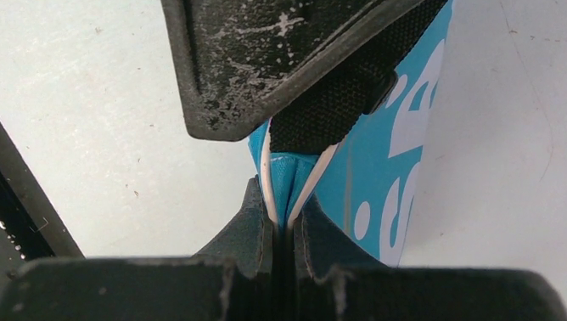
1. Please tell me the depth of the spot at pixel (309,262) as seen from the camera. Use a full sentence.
The camera is separated from the spot at pixel (309,262) by 0.073 m.
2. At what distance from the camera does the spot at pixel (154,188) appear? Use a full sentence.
The estimated depth of the spot at pixel (154,188) from the camera is 0.277 m.
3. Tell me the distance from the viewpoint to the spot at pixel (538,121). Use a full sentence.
The distance from the camera to the spot at pixel (538,121) is 0.327 m.
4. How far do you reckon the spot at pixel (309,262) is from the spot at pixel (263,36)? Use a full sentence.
distance from the spot at pixel (309,262) to the spot at pixel (263,36) is roughly 0.044 m
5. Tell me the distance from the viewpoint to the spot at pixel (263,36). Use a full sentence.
The scene depth at the spot at pixel (263,36) is 0.064 m.
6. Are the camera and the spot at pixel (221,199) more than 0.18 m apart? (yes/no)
Yes
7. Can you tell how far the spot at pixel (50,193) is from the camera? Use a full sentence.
The scene depth at the spot at pixel (50,193) is 0.265 m.
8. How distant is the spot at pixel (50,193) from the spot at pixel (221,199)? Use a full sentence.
Going straight from the spot at pixel (221,199) to the spot at pixel (50,193) covers 0.122 m.
